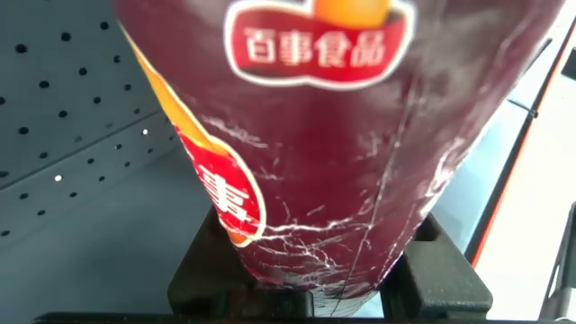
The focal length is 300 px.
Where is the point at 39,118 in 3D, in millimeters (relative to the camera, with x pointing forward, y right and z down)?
(204, -176, -34)

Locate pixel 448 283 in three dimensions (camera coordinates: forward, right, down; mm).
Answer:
(70, 38, 28)

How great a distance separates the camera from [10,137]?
0.196 m

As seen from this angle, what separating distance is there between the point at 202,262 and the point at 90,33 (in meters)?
0.204

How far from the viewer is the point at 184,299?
0.221 ft

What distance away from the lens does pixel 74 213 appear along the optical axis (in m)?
0.260

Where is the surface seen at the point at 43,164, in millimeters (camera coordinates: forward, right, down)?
(223, -189, -1)

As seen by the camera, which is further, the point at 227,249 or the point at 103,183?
the point at 103,183

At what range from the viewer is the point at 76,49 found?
19.8 cm

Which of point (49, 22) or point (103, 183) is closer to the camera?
point (49, 22)

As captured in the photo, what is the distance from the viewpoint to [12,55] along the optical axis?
0.571ft

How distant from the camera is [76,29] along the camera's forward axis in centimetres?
19.2

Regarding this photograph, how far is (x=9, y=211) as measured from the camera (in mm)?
220

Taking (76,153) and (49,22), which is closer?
(49,22)

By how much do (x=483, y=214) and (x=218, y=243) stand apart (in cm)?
33.8

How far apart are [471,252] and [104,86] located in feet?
1.181

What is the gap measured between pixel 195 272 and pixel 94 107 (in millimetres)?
219

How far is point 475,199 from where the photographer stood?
0.335m

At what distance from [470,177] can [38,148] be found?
0.434 meters

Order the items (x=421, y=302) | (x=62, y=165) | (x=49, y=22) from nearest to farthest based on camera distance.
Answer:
1. (x=421, y=302)
2. (x=49, y=22)
3. (x=62, y=165)

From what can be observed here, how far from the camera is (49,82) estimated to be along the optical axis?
0.197 m

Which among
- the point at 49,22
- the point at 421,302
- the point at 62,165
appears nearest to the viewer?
the point at 421,302
